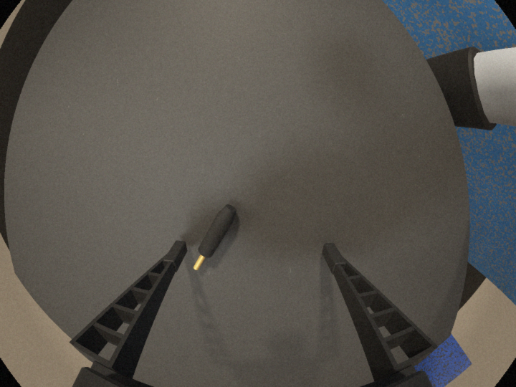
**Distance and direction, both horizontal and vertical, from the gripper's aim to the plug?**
The sideways and vertical offset from the gripper's axis to the plug is 2.3cm to the left and 1.5cm up.

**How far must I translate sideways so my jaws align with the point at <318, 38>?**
The off-center distance of the point at <318, 38> from the gripper centerline is 3.9cm to the right.

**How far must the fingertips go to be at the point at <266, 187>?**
The point at <266, 187> sits 4.1cm from the gripper's fingertips.

